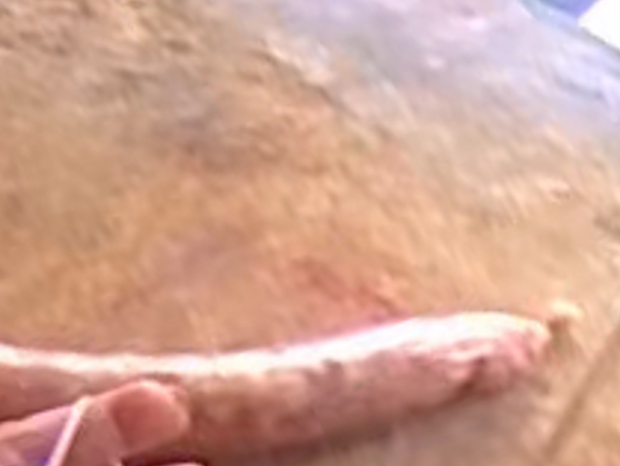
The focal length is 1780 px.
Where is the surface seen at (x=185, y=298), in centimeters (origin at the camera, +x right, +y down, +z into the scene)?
(-3.8, 2.0, 55.0)

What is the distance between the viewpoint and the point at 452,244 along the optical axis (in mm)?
578

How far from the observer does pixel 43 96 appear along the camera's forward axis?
1.961 ft

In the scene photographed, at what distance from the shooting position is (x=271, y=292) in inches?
21.83

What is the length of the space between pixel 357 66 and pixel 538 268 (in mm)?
101

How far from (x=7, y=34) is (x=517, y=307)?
20.0cm

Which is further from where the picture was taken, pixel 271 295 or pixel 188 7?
pixel 188 7

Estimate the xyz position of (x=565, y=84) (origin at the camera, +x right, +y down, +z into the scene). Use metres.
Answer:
(0.088, -0.052, 0.627)

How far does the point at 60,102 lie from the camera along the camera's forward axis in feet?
1.961

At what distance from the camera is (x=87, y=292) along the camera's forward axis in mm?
544

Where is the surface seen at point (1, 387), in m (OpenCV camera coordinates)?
(-0.086, 0.043, 0.497)

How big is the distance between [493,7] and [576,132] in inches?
2.83

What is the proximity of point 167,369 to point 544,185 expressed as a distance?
0.529 ft

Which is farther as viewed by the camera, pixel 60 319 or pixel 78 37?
pixel 78 37

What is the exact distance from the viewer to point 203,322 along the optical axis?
540 millimetres

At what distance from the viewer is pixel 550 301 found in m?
0.556

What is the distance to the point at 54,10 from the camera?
62.2 cm

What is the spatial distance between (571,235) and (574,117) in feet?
0.171

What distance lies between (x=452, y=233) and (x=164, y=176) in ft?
0.310

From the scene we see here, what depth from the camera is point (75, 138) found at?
1.932 feet

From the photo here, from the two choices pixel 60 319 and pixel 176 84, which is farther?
pixel 176 84
